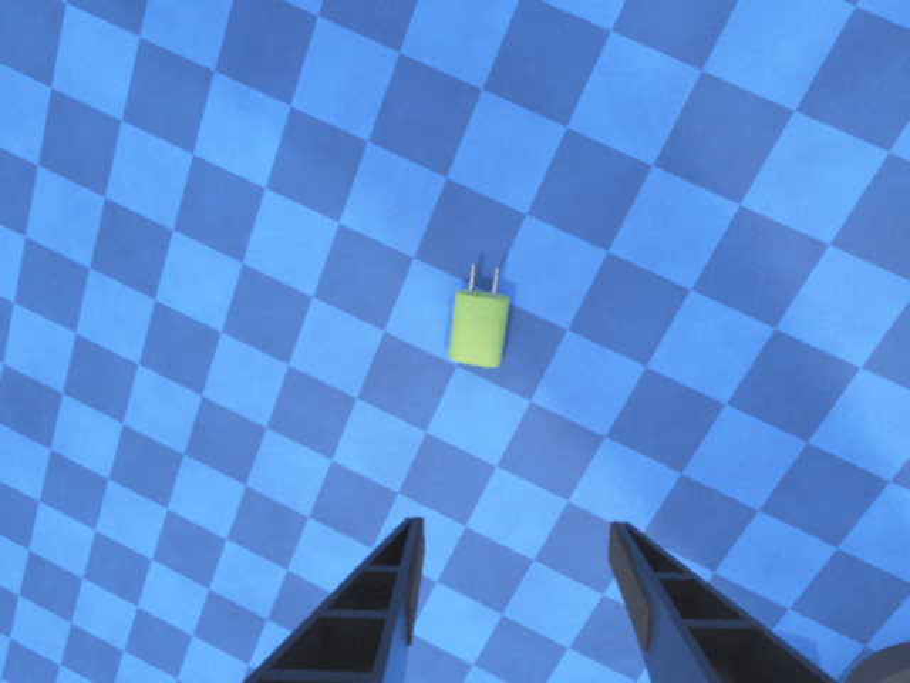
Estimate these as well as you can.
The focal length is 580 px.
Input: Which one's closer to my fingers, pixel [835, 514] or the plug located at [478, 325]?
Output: Closer one's the plug located at [478, 325].
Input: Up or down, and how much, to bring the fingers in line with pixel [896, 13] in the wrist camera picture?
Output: About 15.6 centimetres up.
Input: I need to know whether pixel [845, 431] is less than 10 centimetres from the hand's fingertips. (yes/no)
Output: No
